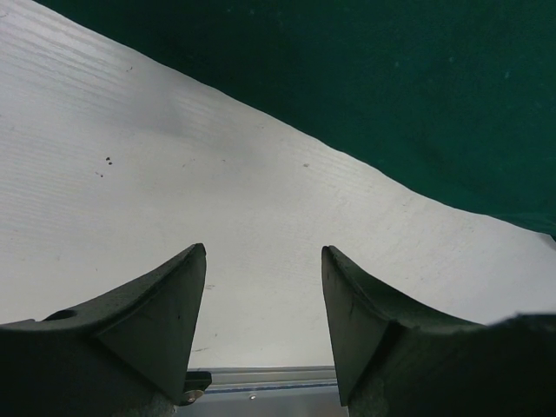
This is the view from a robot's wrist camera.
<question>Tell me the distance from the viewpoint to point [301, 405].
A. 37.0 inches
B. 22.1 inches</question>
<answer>B</answer>
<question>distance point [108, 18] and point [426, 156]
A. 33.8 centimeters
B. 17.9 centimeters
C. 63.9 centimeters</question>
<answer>B</answer>
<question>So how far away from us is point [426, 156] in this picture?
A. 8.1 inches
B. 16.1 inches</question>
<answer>A</answer>
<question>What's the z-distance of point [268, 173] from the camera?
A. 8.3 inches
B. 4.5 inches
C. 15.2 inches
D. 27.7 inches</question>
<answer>A</answer>
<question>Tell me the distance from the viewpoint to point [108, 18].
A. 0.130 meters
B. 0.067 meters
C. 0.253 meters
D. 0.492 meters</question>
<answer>A</answer>
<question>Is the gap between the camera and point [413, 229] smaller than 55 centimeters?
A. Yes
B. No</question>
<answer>A</answer>
